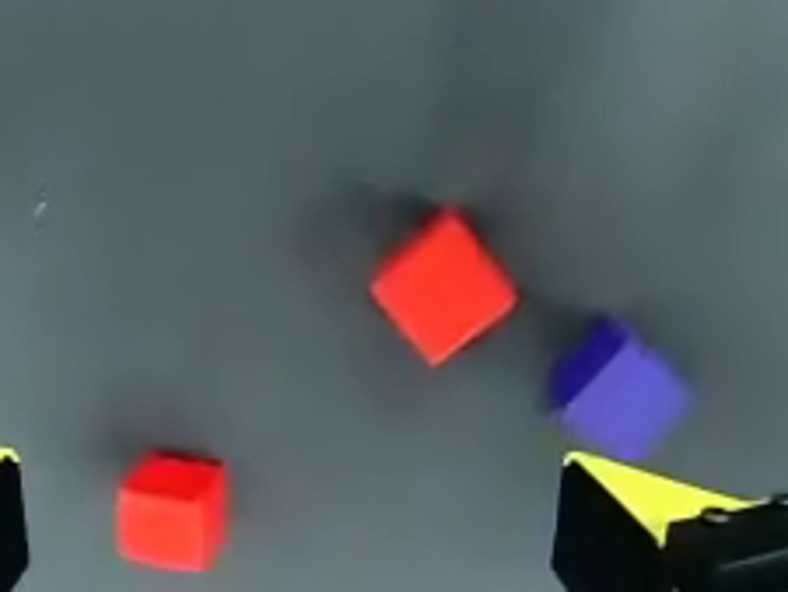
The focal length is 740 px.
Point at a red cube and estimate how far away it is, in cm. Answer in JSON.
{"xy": [443, 285], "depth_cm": 20.0}
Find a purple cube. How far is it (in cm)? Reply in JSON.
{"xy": [614, 390], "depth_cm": 19.4}
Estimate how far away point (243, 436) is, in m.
0.25
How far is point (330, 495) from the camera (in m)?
0.25
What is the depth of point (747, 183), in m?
0.20
